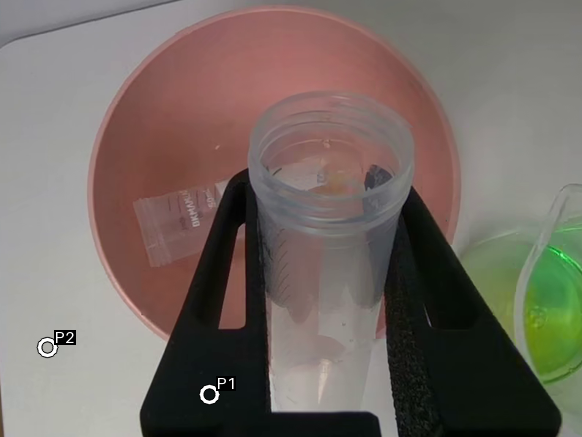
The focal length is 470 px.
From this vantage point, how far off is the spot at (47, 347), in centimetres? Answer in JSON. {"value_cm": 26.9}
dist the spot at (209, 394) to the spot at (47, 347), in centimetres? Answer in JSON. {"value_cm": 24.2}
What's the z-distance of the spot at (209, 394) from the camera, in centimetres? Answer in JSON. {"value_cm": 6.9}
